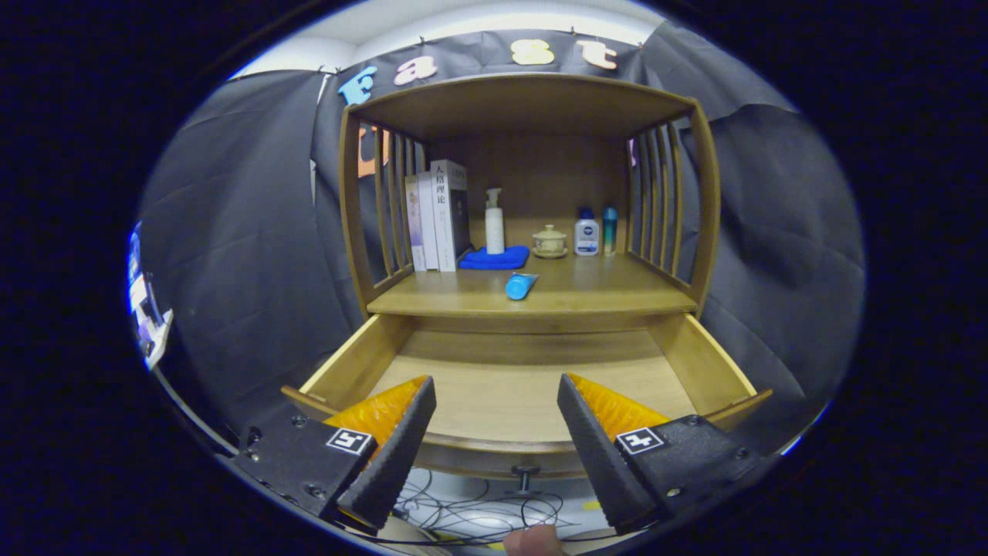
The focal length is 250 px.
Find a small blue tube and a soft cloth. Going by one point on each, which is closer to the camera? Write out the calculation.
Small blue tube: at (519, 283), depth ≈ 36.2 cm
Soft cloth: at (478, 261), depth ≈ 53.3 cm
Comparison: 36.2 < 53.3
Answer: small blue tube
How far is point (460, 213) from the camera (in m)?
0.551
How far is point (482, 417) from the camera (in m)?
0.275
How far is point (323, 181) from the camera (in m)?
0.875
